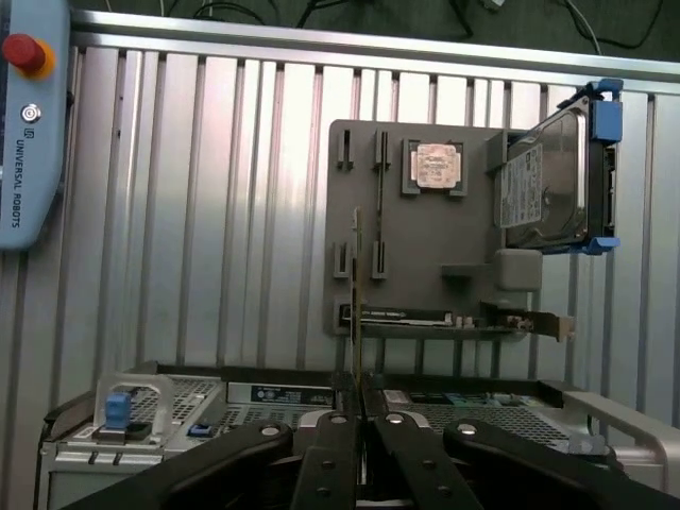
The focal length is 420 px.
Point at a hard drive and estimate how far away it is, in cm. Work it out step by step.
Position in the image: (556, 180)
Endpoints: (555, 114), (555, 248)
Span in the image = 248 - 114 = 134 px
Real span ≈ 10.4 cm
Depth = focal length * real span / span in the image = 420 * 10.4 / 134 = 32.6 cm
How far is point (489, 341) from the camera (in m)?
0.431
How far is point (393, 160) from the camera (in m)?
0.419
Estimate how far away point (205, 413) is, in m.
0.312
